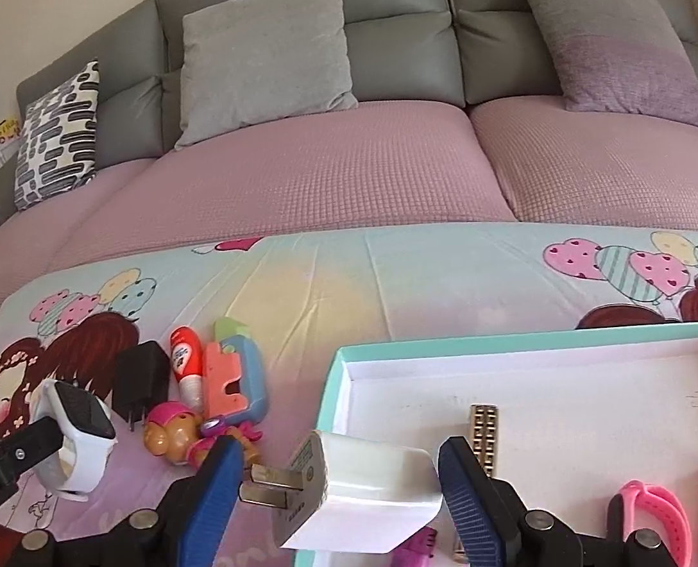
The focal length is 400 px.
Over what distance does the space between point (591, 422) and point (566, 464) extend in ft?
0.107

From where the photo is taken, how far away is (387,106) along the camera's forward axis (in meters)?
0.769

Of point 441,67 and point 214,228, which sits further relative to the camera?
point 441,67

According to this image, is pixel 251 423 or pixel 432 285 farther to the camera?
pixel 432 285

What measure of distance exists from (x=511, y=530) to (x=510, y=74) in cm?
92.0

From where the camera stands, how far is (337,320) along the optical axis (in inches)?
11.53

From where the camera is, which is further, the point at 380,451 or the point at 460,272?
the point at 460,272

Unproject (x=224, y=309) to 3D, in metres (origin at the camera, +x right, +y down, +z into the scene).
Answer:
(-0.106, 0.021, 0.326)

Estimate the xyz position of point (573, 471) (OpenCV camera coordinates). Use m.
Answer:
(0.123, 0.096, 0.169)

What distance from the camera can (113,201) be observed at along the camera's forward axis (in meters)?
0.673

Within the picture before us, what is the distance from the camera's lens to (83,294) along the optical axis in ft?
1.329

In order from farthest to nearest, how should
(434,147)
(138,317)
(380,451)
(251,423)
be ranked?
1. (434,147)
2. (138,317)
3. (251,423)
4. (380,451)

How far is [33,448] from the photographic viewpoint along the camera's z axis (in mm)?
128

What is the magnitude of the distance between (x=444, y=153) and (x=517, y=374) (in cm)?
39.7

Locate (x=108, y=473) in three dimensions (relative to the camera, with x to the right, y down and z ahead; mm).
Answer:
(-174, 131, 221)

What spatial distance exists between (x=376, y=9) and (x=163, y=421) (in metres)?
0.972

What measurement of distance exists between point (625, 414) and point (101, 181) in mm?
1124

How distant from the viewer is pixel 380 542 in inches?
4.18

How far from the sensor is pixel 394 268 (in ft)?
1.075

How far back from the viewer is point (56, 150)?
2.763ft

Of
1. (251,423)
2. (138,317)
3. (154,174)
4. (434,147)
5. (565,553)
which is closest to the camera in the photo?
(565,553)

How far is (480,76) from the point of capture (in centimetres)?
78.5

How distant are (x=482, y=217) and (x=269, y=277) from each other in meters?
0.243
